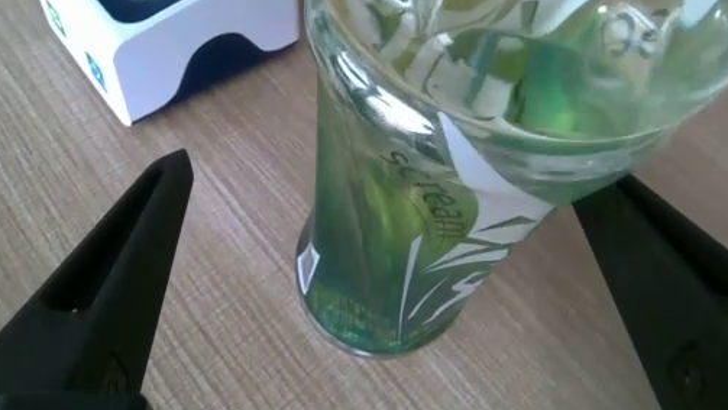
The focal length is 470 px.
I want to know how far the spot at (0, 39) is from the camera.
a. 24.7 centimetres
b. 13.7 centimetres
a. 24.7 centimetres
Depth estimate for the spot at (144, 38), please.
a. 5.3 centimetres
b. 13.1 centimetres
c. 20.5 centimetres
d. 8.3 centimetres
c. 20.5 centimetres
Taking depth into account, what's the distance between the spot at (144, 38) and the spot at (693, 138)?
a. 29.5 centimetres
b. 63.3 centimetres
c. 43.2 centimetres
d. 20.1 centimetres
a. 29.5 centimetres
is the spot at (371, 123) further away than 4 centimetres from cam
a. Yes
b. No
a. Yes
